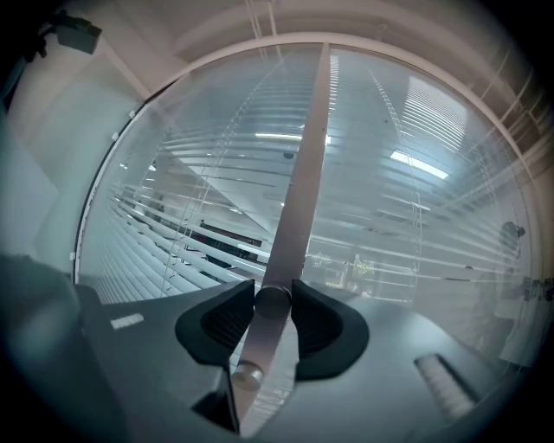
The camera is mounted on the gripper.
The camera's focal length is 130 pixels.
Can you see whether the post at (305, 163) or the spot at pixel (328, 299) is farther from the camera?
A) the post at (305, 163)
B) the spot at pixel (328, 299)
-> A)
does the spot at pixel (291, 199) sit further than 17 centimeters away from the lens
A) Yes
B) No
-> B)
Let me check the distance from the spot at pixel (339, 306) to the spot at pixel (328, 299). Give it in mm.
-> 9 millimeters
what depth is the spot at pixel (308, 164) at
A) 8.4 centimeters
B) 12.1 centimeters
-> B)
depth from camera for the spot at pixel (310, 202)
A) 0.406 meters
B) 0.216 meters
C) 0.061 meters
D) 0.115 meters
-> D)
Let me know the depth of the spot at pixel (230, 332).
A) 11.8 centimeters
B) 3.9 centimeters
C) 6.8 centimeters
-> C)
